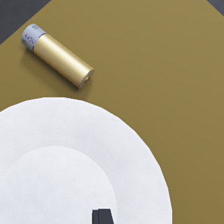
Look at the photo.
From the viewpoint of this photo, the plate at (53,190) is 9.2 inches away.
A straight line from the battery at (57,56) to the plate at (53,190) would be 4.6 inches long.
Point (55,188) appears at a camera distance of 9.2 inches.
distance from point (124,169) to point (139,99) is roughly 2.5 inches
